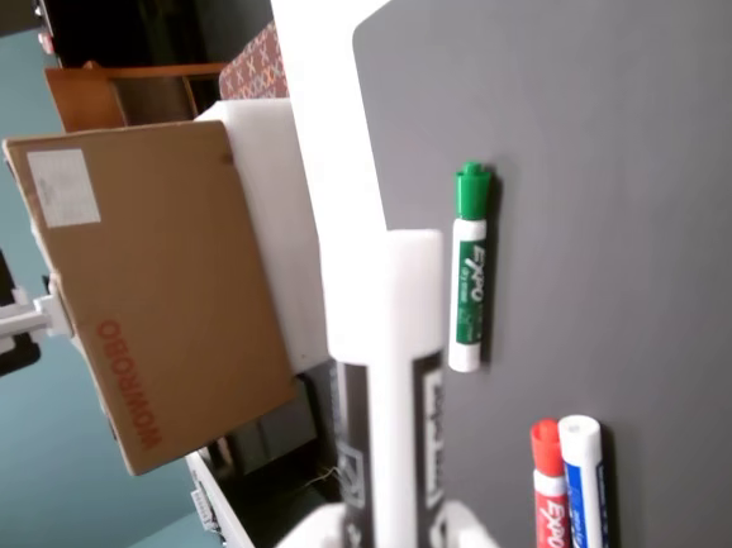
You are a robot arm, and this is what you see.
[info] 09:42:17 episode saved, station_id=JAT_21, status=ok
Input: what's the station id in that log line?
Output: JAT_21
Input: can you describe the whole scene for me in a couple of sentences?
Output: a few dry erase markers are lying on a gray surface, with a blurry white and black object right up close to the camera. off to the left there's a big cardboard box, a patterned chair and a teal wall in the background.
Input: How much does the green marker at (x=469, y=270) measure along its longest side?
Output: 12.1 cm
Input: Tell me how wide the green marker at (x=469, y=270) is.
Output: 1.7 cm
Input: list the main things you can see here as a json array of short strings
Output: ["green marker", "red marker", "marker with a white cap and blue label", "white and black object close to the camera", "cardboard box", "gray mat", "patterned chair"]
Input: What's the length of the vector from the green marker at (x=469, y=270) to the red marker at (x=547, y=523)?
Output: 14.5 cm
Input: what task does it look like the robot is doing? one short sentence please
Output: it looks like it's picking up or sorting markers on a table.
